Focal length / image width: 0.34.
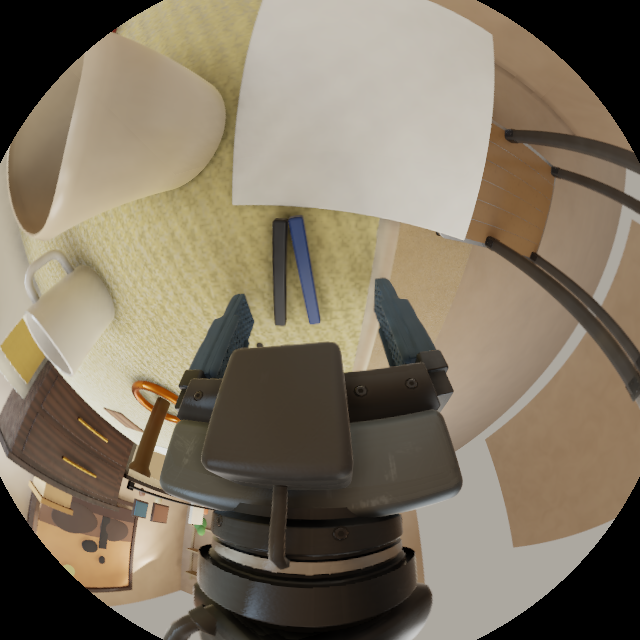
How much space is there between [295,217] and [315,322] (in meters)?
0.09

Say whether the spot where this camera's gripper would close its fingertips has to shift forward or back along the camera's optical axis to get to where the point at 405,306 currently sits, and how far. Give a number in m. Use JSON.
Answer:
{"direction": "back", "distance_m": 0.042}

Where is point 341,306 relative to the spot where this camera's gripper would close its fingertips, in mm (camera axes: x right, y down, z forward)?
(25, 2, 25)

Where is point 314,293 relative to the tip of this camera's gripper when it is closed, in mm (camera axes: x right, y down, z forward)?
(3, -6, 5)

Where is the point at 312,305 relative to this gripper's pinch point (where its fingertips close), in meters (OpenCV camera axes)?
(0.001, 0.003, 0.012)

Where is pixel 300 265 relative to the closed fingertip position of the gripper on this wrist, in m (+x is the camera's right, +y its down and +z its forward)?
(-0.007, -0.024, -0.010)

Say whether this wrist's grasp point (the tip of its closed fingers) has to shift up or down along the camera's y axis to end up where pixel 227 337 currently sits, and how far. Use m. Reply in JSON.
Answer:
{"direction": "down", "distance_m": 0.024}

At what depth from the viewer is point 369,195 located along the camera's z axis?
123 millimetres

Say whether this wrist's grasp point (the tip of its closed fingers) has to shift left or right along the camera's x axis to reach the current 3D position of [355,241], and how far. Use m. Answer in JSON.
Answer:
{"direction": "right", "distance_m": 0.033}

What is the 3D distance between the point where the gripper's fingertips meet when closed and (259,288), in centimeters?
4.6

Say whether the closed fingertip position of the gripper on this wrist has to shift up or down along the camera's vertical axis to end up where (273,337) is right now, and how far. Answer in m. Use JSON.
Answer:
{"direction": "down", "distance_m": 0.031}

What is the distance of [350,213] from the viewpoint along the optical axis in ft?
0.44

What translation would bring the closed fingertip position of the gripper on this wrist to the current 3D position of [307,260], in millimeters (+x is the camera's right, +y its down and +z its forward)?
(-2, -27, -12)

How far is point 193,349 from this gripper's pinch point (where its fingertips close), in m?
0.16

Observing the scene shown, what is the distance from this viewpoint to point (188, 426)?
59 millimetres

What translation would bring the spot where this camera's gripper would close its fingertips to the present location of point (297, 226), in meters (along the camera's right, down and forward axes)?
(-0.008, -0.047, -0.027)

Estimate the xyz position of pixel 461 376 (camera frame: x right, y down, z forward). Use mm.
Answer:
(1256, 502, 1574)

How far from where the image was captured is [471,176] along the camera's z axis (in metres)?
0.11
